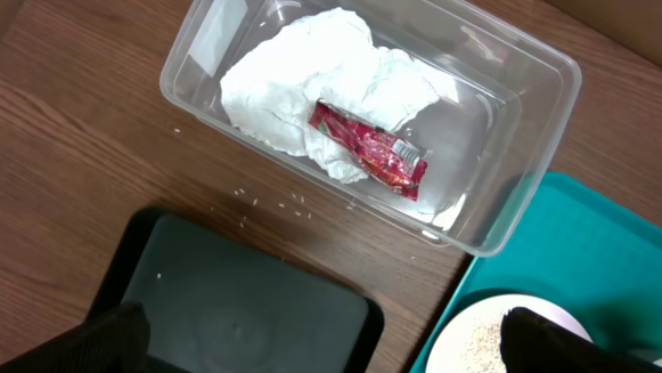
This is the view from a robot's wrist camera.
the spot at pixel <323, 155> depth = 15.2 inches
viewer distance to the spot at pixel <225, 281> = 15.6 inches
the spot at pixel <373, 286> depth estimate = 15.9 inches
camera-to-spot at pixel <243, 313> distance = 15.5 inches
